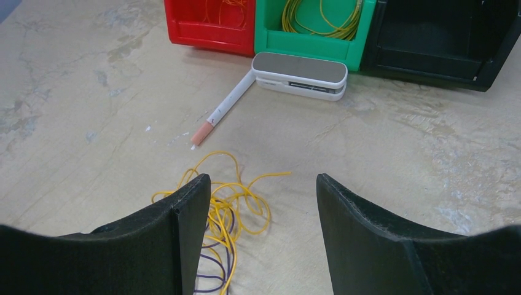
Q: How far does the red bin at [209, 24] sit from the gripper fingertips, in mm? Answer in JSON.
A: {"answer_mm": 251}
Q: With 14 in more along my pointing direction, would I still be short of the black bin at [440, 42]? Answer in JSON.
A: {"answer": false}
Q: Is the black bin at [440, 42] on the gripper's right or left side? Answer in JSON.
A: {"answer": "right"}
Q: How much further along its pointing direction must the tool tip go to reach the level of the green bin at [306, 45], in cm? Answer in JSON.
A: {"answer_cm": 19.0}
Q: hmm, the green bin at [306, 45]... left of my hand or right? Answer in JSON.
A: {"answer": "right"}
